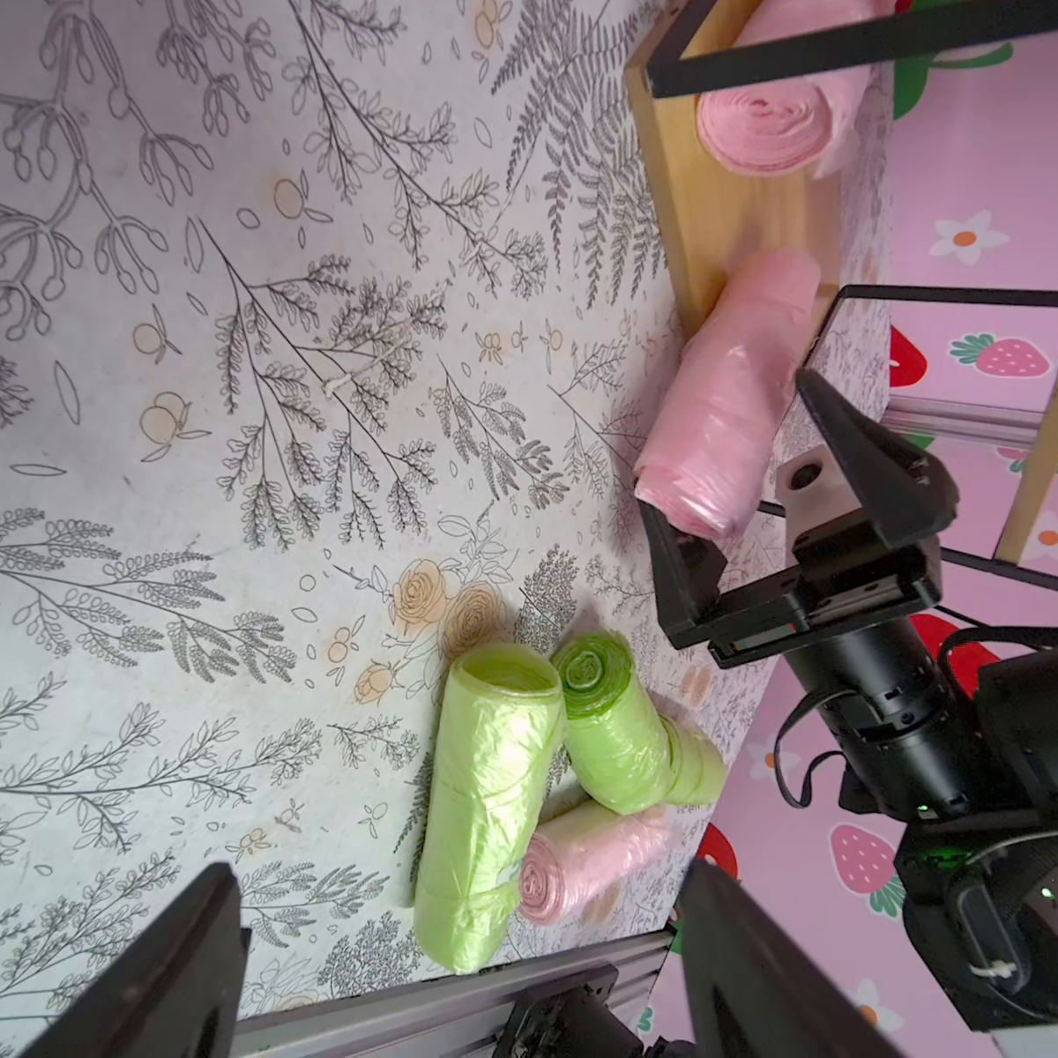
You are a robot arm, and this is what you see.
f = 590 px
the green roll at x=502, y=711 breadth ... 4.9 cm
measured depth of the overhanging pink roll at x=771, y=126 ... 26.8 cm
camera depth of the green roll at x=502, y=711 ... 24.6 cm
